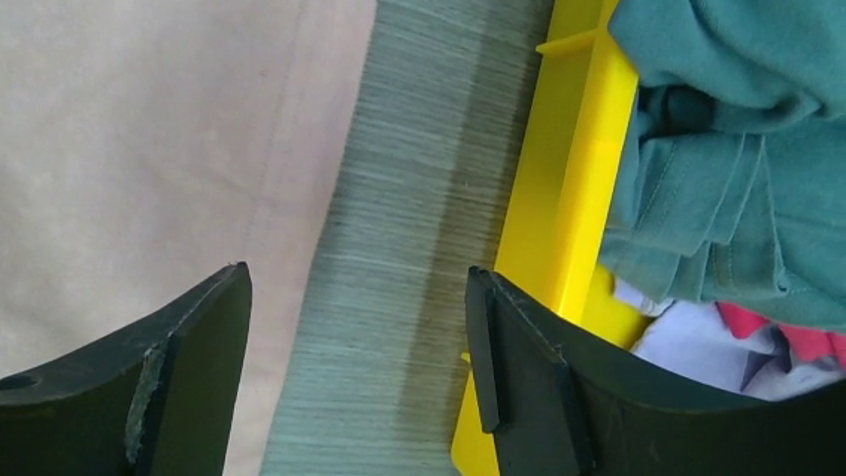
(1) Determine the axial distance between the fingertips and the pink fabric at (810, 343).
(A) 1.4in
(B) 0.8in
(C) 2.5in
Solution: A
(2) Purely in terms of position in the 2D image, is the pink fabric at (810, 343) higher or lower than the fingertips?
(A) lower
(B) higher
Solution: A
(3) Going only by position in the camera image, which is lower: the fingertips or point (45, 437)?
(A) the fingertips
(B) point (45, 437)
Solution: B
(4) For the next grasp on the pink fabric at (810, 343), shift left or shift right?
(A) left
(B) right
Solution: B
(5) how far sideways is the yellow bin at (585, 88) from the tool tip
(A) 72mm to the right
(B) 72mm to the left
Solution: A
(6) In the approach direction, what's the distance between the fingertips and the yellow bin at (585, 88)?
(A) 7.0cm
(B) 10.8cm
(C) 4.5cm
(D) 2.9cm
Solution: A
